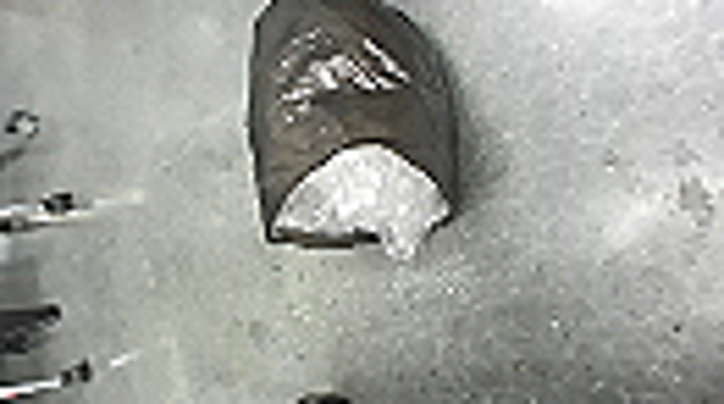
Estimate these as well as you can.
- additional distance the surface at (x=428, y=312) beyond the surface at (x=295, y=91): 13.9 cm.
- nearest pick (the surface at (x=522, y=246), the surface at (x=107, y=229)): The surface at (x=522, y=246).
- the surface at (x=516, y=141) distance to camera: 62.8 cm.
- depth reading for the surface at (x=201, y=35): 104.7 cm.
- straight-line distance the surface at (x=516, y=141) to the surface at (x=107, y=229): 115.2 cm.
